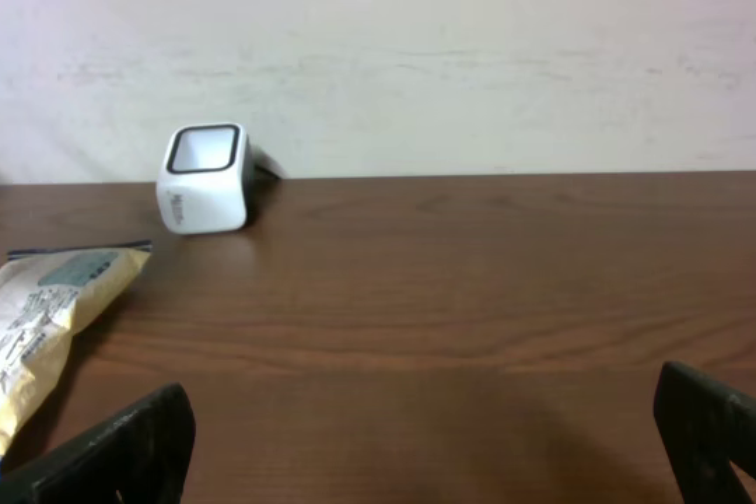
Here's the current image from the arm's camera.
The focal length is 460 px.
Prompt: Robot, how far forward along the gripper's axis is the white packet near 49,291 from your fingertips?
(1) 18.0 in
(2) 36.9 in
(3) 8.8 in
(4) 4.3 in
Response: 3

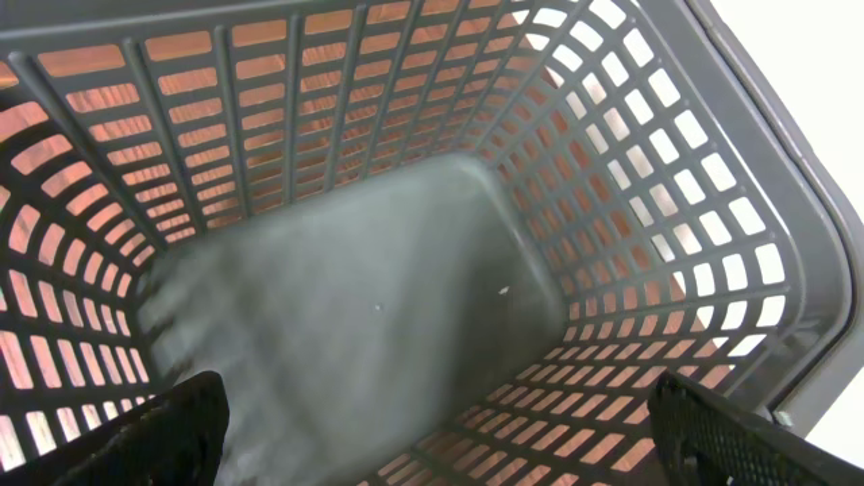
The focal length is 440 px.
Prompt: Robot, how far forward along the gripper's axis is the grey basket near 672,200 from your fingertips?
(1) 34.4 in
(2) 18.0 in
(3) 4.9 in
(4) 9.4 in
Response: 4

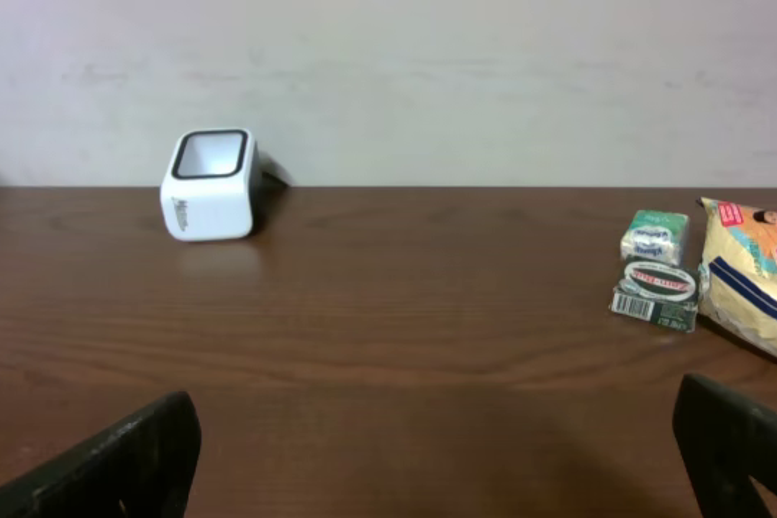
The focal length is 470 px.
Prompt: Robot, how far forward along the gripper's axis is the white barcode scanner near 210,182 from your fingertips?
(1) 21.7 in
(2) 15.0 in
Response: 2

